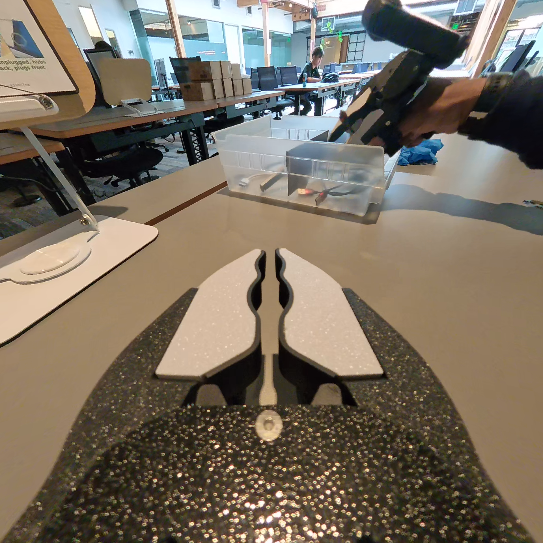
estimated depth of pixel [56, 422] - 159 mm
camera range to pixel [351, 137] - 341 mm
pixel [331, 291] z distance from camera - 93 mm
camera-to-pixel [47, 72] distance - 267 mm
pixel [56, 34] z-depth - 273 mm
